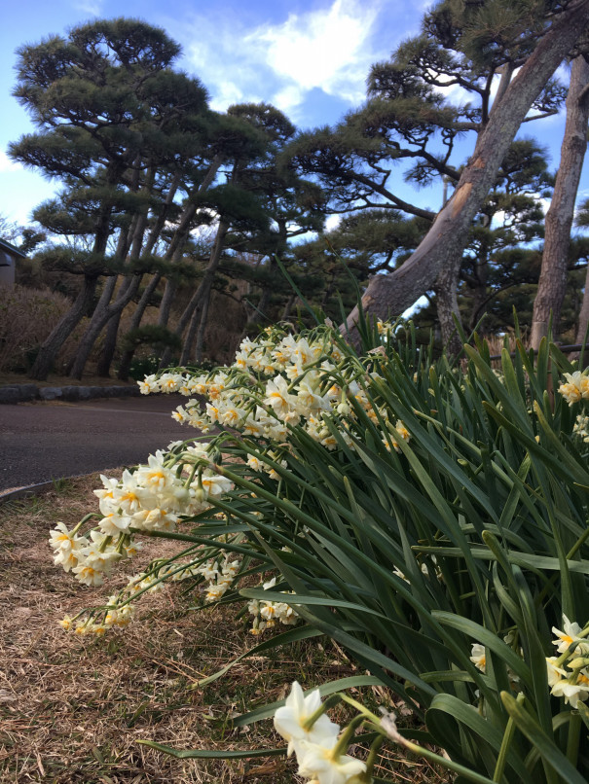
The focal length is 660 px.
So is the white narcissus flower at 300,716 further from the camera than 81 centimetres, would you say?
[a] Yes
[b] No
b
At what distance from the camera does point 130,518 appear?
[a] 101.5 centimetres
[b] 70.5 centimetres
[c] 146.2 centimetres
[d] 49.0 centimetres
d
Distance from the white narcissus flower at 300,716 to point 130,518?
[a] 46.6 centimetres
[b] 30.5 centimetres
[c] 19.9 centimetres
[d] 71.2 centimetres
c
